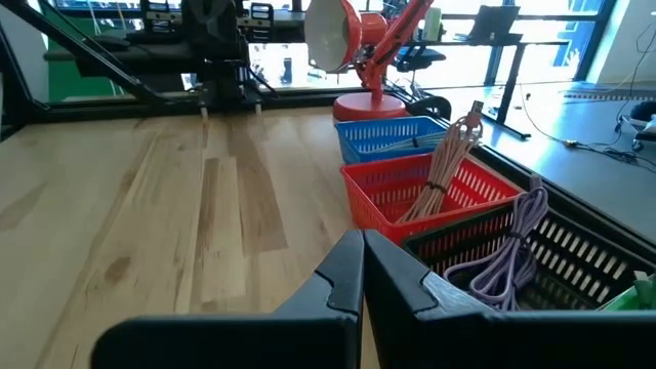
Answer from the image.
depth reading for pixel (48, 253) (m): 0.31
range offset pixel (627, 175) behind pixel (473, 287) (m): 2.06
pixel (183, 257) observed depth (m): 0.31
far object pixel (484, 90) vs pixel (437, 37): pixel (484, 90)
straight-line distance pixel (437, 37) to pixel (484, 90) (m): 1.79
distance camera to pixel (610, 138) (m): 2.85
